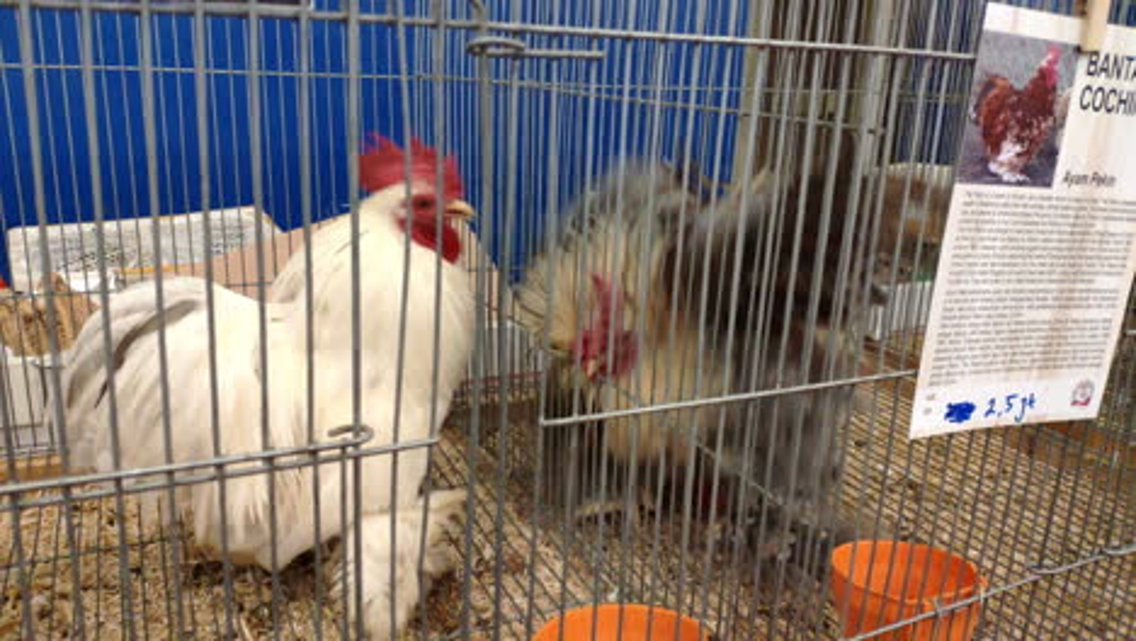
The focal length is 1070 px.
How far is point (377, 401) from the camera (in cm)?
88.0
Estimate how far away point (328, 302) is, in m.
0.892
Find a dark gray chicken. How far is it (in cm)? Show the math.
Pixel: (707, 338)
Endpoints: (649, 163), (780, 552)
Size in pixels = √((780 − 649)² + (552 − 163)²) = 410 px
True size ≈ 32.5 cm
Distance from the camera = focal length × true size / size in pixels = 1070 × 32.5 / 410 = 84.8 cm
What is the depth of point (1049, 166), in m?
0.655
